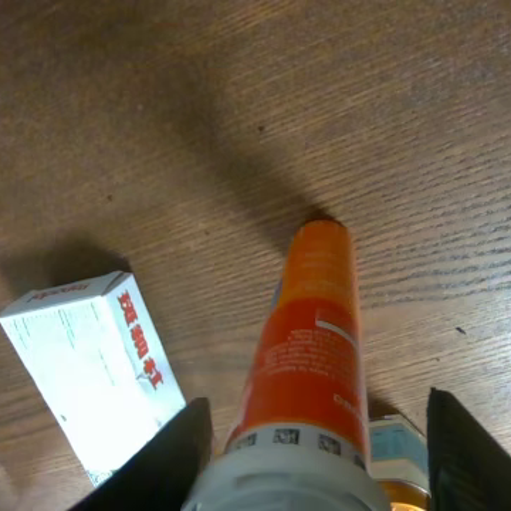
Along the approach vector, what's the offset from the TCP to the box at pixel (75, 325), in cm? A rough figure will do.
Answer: Roughly 9 cm.
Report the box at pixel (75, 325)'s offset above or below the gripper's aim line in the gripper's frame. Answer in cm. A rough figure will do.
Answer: Move the gripper 3 cm down.
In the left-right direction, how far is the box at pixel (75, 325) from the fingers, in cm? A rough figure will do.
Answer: About 9 cm to the left, I think.
